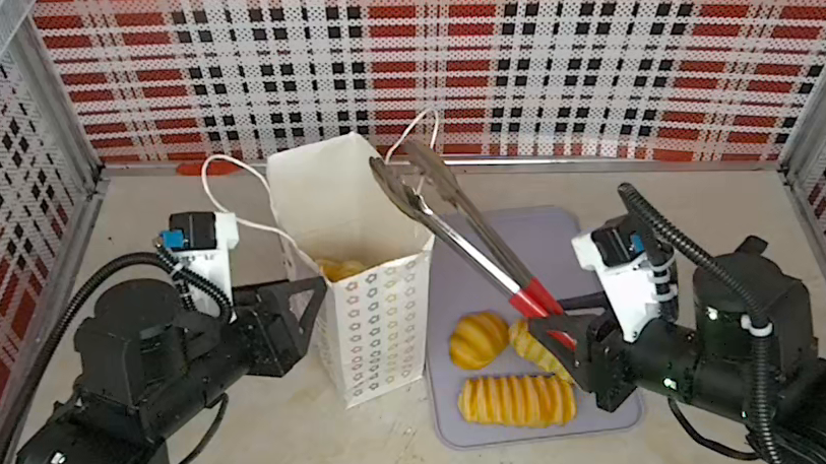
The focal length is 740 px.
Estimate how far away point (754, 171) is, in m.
1.25
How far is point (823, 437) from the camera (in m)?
0.46
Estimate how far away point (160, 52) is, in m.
1.11
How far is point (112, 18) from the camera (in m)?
1.06
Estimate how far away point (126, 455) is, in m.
0.49
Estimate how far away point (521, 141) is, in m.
1.27
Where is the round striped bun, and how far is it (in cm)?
(478, 337), 98.0 cm
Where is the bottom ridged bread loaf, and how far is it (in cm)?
(491, 401), 91.9 cm
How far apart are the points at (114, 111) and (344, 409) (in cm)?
62.4
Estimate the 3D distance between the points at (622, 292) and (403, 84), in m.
0.68
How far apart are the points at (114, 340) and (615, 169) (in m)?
0.99
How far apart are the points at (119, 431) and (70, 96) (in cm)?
79.6
